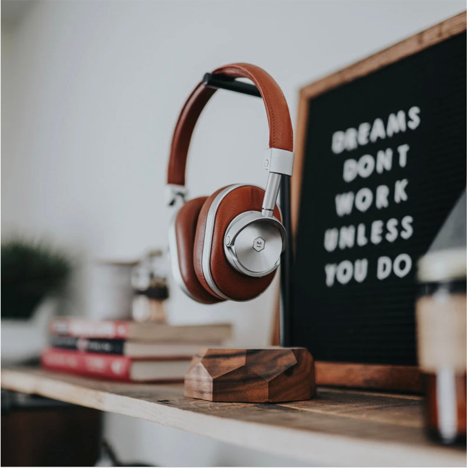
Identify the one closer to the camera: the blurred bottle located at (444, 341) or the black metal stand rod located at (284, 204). The nearer one is the blurred bottle.
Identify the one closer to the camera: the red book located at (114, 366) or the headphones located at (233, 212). The nearer one is the headphones.
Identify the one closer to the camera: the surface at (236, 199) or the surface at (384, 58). The nearer one is the surface at (236, 199).
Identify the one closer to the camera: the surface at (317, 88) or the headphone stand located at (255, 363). The nearer one is the headphone stand located at (255, 363).
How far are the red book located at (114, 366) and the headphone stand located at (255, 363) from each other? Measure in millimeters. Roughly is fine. Approximately 270 millimeters.
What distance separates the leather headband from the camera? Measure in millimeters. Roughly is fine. 758 millimeters, roughly.
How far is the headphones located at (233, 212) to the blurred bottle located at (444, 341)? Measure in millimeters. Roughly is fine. I get 219 millimeters.
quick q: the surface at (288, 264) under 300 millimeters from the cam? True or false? False
